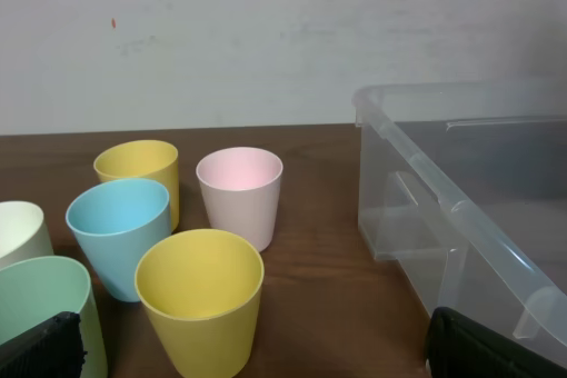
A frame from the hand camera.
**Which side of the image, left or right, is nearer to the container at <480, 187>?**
right

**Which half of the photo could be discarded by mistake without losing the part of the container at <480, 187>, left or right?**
left

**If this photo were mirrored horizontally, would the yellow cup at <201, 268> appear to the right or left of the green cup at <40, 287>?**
left

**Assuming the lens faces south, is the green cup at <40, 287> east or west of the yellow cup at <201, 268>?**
east

